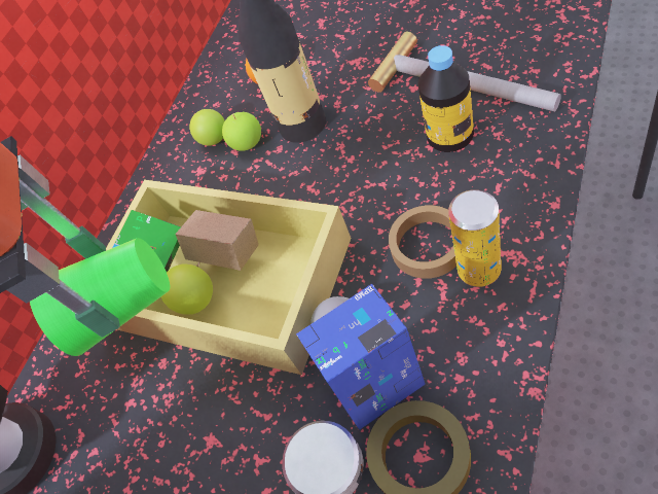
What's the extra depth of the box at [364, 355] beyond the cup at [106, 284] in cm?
Close to 15.9 centimetres.
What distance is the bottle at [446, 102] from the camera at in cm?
It's roughly 83.5 centimetres from the lens.
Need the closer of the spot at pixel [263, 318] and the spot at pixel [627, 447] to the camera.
Closer: the spot at pixel [263, 318]
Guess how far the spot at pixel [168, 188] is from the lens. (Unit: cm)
That's 90.6 centimetres.
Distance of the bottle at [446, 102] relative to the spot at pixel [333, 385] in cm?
Just about 41.0 centimetres.
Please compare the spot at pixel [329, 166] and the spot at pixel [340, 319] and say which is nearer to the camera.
The closer one is the spot at pixel [340, 319].
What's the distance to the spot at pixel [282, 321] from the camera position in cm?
That's 83.2 centimetres.
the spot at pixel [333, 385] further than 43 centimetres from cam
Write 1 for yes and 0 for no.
1
